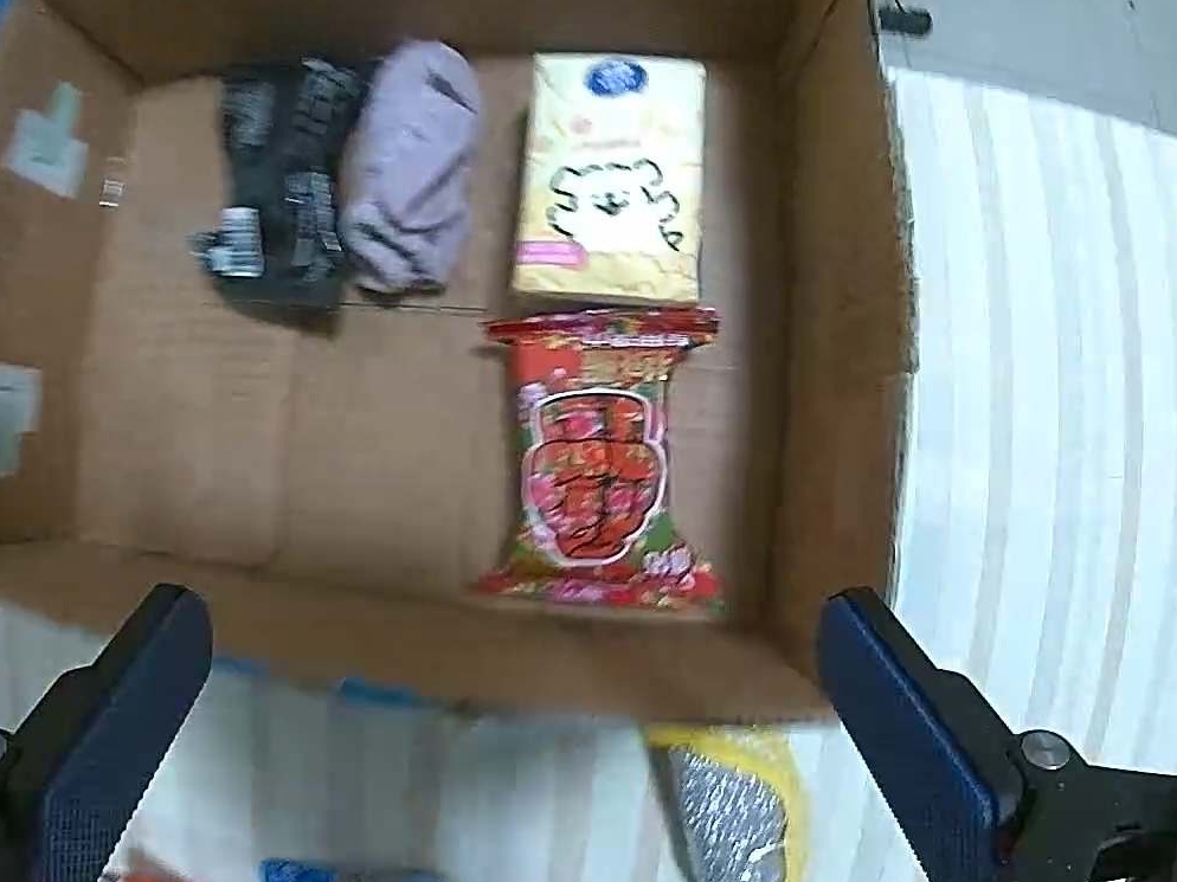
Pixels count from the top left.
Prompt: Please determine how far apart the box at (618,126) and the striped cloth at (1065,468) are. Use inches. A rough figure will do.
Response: 10 in.

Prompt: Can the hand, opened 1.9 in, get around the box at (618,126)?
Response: No.

